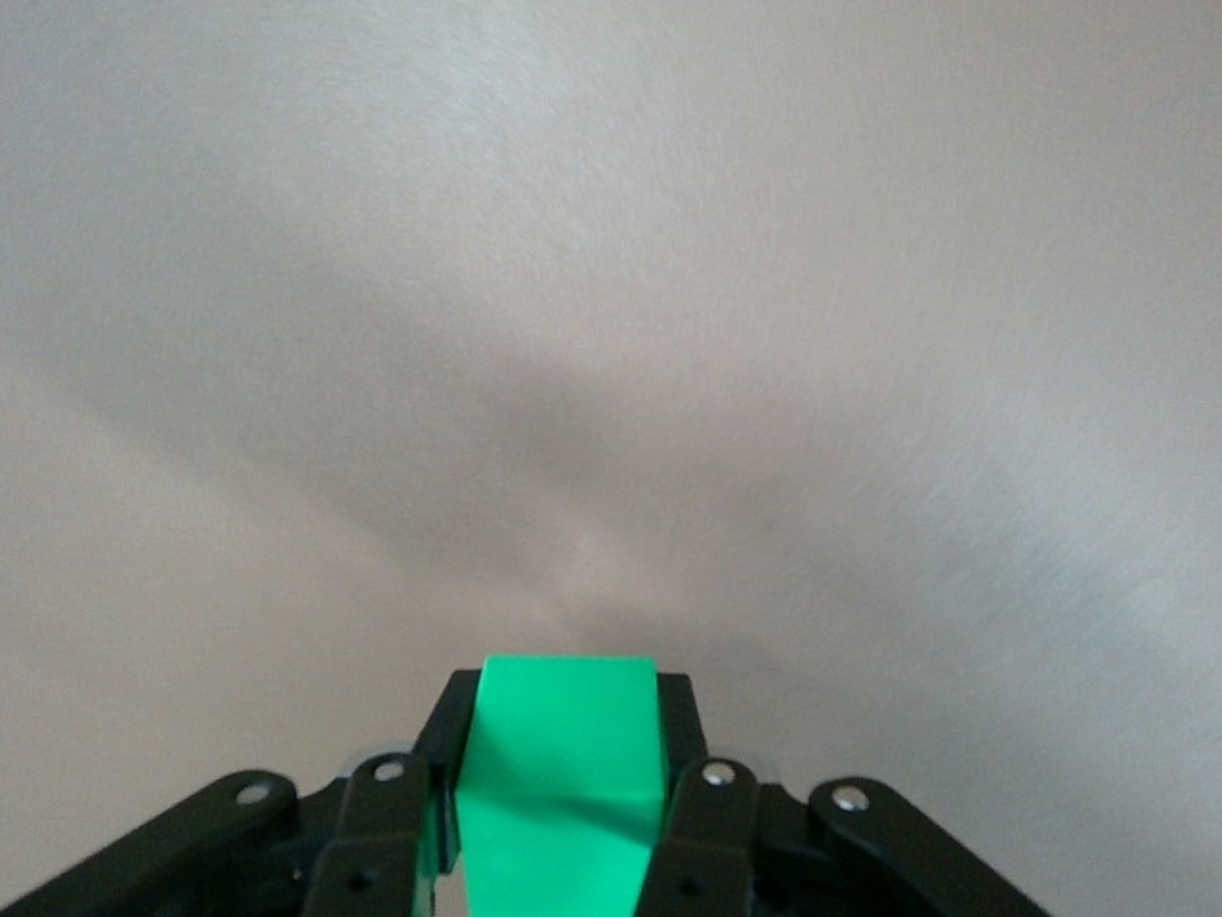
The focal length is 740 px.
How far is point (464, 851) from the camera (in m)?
0.12
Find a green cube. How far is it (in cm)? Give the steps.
Location: (560, 782)
Edge pixels: (457, 786), (665, 786)
Span in pixels = 665 − 457 = 208 px
True span ≈ 3.3 cm
Depth = focal length × true span / span in pixels = 740 × 3.3 / 208 = 11.7 cm
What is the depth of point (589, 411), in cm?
20.9
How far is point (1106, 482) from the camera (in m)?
0.20
